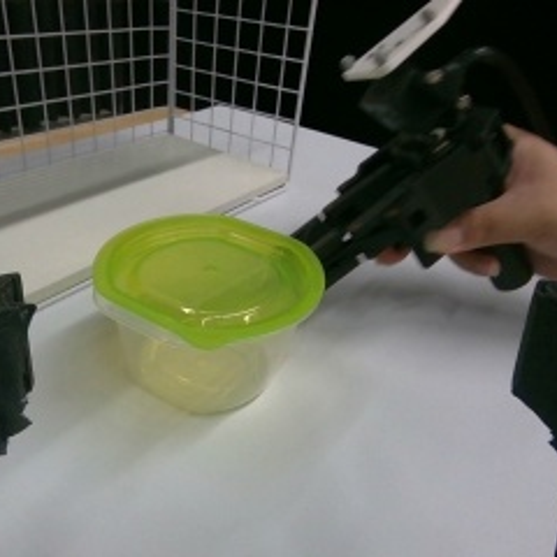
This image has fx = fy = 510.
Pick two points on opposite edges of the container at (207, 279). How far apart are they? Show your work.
True size ≈ 10.1 cm
Edge pixels: (140, 383), (245, 221)
Apparent size = √((245 − 140)² + (383 − 221)²) = 193 px
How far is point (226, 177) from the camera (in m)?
0.461
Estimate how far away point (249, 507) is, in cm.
20.2
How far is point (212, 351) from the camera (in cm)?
21.7
